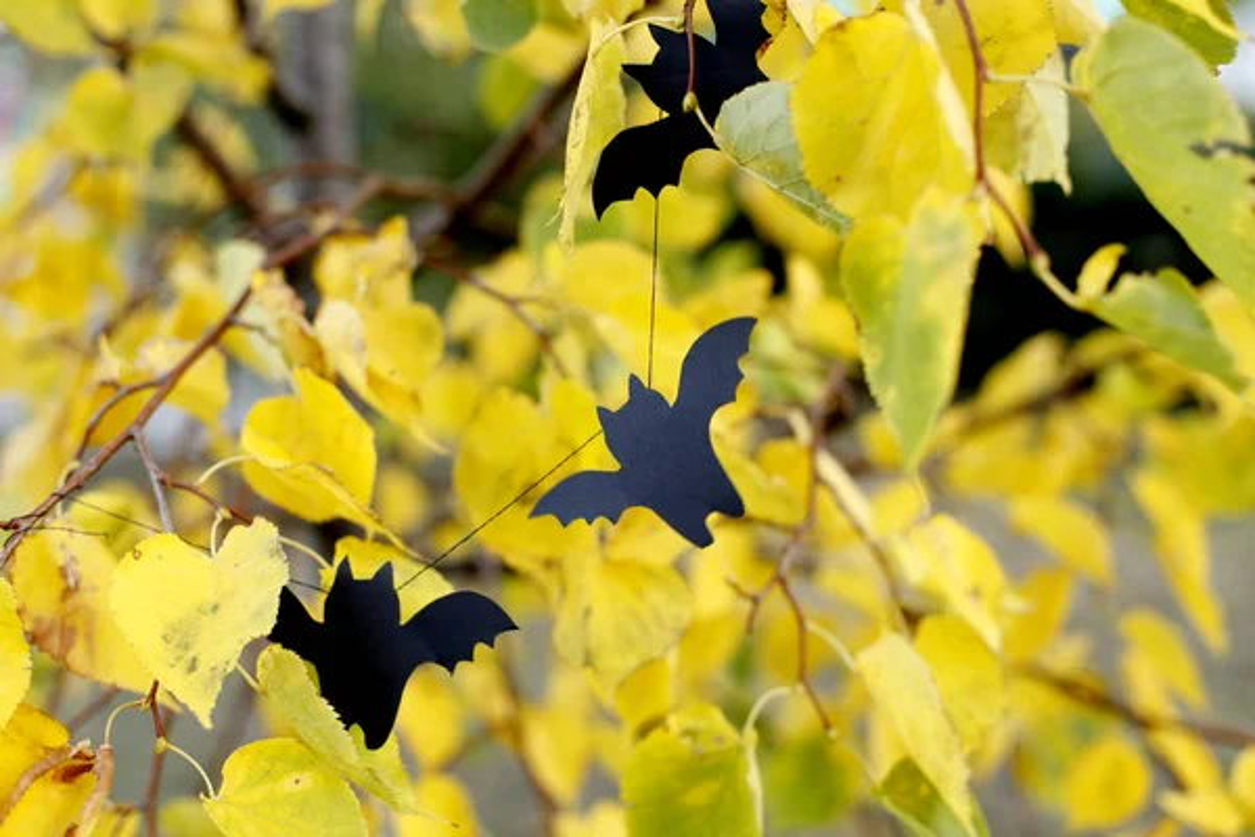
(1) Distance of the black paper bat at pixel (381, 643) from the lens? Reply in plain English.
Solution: In camera coordinates, the black paper bat at pixel (381, 643) has a depth of 19.2 in.
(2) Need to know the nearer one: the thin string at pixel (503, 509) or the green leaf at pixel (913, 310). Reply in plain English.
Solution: Measured from the camera, the closer of the thin string at pixel (503, 509) and the green leaf at pixel (913, 310) is the green leaf.
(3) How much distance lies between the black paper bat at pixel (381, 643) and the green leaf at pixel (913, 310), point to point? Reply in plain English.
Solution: The segment joining the black paper bat at pixel (381, 643) and the green leaf at pixel (913, 310) has a length of 7.5 in.
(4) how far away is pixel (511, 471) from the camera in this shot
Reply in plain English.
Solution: The camera sees pixel (511, 471) at a depth of 23.8 in.
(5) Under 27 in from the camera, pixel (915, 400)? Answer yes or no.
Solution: Yes.
